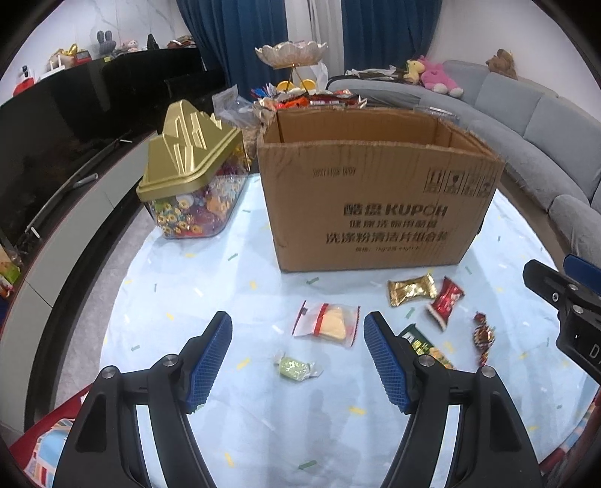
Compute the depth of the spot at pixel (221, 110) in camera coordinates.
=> 18 in
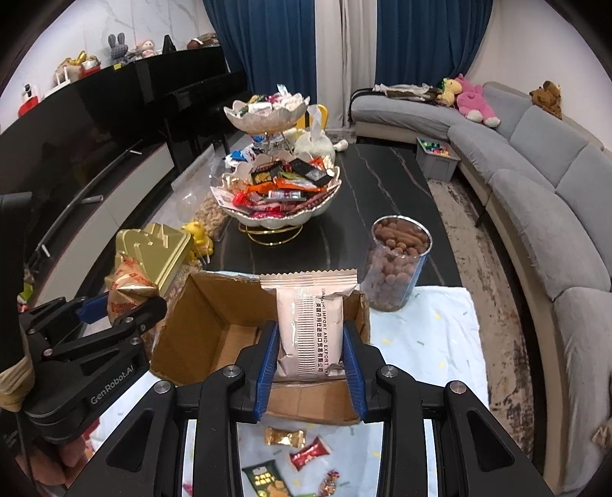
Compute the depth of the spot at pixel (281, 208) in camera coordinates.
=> 19 in
